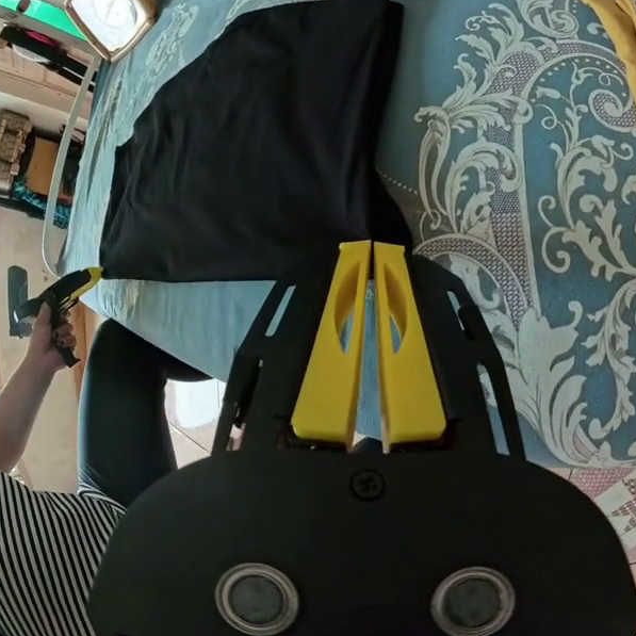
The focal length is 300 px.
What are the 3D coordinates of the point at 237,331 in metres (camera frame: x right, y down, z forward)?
(-0.095, 0.018, 0.350)

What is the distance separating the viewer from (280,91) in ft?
0.966

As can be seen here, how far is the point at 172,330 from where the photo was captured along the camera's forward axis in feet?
1.463

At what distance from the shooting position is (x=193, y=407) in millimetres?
1636

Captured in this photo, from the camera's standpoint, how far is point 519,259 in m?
0.179

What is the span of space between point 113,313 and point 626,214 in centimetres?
83.7

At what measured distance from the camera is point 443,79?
0.192 metres

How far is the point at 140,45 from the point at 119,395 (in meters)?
1.135

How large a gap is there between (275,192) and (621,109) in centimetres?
34.2

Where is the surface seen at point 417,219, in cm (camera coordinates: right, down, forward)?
(8.0, -7.8, 22.3)

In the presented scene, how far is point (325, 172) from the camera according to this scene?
0.855ft

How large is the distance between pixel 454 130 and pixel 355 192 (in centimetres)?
10.2

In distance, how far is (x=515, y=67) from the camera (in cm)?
15.3

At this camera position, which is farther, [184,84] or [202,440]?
[202,440]

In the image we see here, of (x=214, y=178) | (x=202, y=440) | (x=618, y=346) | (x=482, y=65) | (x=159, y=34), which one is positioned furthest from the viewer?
(x=202, y=440)

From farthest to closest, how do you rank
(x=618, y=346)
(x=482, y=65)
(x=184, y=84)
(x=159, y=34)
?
(x=159, y=34), (x=184, y=84), (x=482, y=65), (x=618, y=346)

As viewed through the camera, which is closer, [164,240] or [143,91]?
[164,240]

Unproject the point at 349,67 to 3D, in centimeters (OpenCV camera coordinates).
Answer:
(2.4, -25.2, 23.3)

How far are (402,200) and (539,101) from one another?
14.8 centimetres

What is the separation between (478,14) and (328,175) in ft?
0.755

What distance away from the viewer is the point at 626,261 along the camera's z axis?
13.1 centimetres

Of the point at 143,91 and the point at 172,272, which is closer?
the point at 172,272

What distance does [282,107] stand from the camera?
0.960 feet
